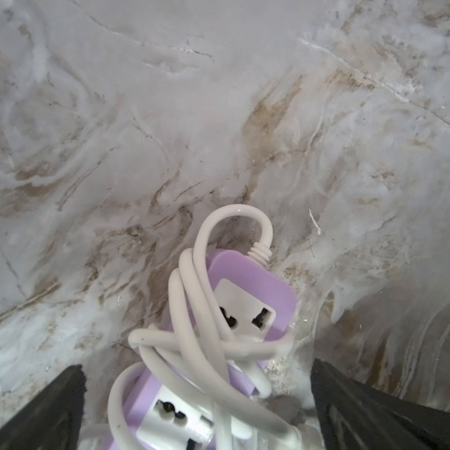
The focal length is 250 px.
Query: Lateral offset direction of the power strip @ (167,424) relative to the TCP: left or right?
Result: Left
Query: From what the wrist cam shows, up or down to be dead-on the power strip @ (167,424)?
Result: Down
Query: Ignoring left-right and up-down, how far ahead of the fingers along the tool axis is the power strip @ (167,424)? (Unit: centimetres)
Result: 1.5 cm
